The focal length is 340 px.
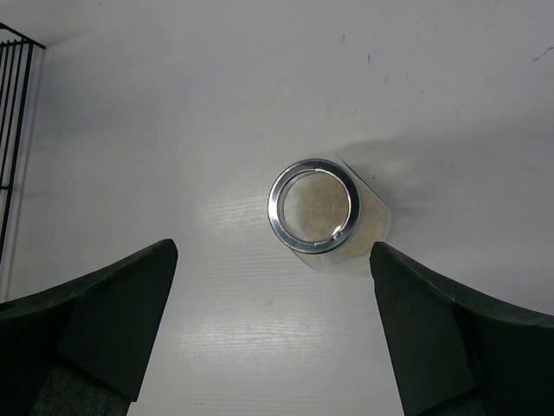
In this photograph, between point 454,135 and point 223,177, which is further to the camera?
point 223,177

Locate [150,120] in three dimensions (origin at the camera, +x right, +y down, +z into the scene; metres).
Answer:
(-0.164, -0.104, 0.416)

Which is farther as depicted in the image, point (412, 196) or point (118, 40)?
point (118, 40)

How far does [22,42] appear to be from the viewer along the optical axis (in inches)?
19.52

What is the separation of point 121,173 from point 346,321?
1.043 feet

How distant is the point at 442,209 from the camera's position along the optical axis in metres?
0.310

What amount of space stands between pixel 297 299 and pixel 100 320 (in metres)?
0.266

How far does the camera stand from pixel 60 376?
76mm

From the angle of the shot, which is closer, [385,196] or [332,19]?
[385,196]

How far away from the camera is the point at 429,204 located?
0.314 meters

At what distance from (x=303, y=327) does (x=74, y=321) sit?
0.928ft

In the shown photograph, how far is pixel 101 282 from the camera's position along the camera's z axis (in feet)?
0.314

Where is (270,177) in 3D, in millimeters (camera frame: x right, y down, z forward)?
(-14, -31, 363)

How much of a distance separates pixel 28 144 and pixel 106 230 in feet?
0.630

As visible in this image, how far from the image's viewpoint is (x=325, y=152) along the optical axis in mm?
348

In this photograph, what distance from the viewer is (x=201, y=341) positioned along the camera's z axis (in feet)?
1.213

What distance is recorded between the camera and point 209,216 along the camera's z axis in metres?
0.380

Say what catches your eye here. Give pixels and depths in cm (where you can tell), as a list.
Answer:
- clear jar (313, 208)
- table (216, 234): 37.6 cm
